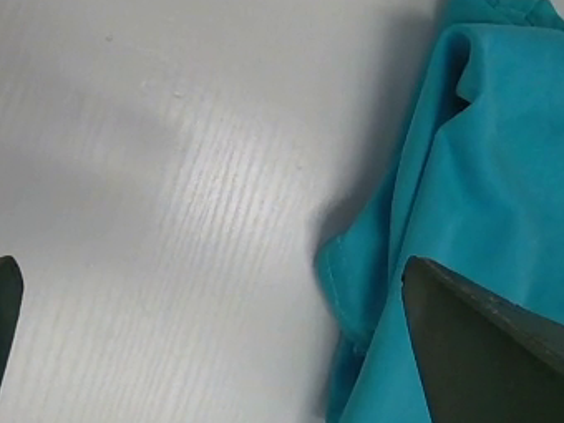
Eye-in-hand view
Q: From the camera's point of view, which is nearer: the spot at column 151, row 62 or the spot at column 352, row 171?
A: The spot at column 151, row 62 is closest.
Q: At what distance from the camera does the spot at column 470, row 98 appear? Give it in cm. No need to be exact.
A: Somewhere near 25 centimetres.
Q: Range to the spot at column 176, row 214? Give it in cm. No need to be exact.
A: 26 centimetres.
